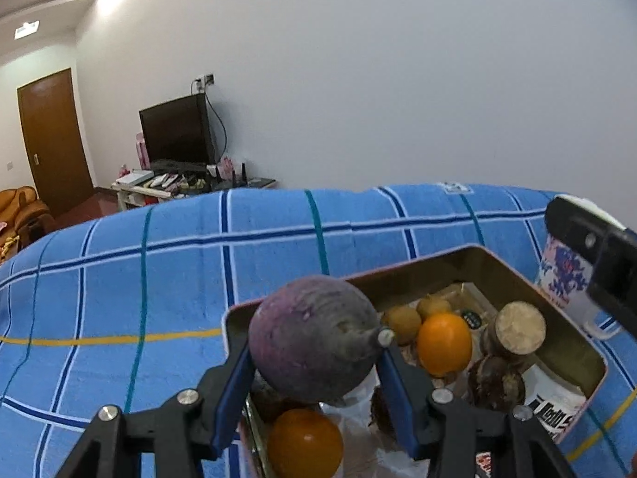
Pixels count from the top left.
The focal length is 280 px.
(1) Turn the image a quarter turn counterclockwise. Which of the orange at (306, 443) or the round purple root vegetable at (314, 345) would then be further right?
Solution: the orange
(2) Of the statements the mug at (558, 286) is nearer or the round purple root vegetable at (314, 345) is nearer, regarding closeness to the lens, which one is an error?
Solution: the mug is nearer
(3) If the mug at (558, 286) and the round purple root vegetable at (314, 345) were towed in a line straight toward the camera, would the mug at (558, 286) be in front?
Solution: no
(4) Interpolating halfway from the mug at (558, 286) toward the round purple root vegetable at (314, 345), is the new point to the left or right of where you started?
Solution: left
(5) Would a block dropped immediately to the image-right of the mug at (558, 286) crowd the space between the mug at (558, 286) and the orange at (306, 443)?
Solution: no
